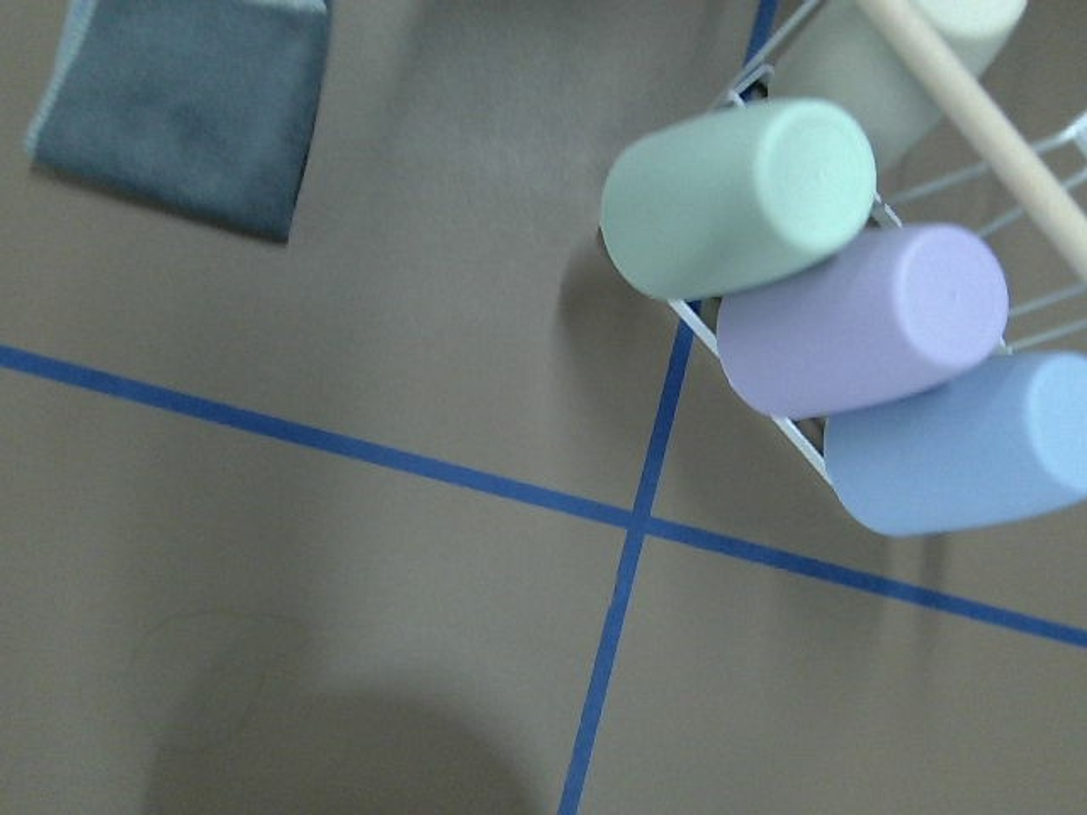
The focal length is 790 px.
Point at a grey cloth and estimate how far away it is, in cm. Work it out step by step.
Position in the image: (179, 102)
Opposite edges: (56, 61), (312, 123)
Apparent span = sqrt((312 - 56)**2 + (123 - 61)**2) = 263 px
True span ~ 12.3 cm
Distance from the camera = focal length * true span / apparent span = 790 * 12.3 / 263 = 36.9 cm
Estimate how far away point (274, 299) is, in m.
0.40
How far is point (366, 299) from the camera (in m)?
0.41
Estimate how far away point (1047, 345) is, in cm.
46.8
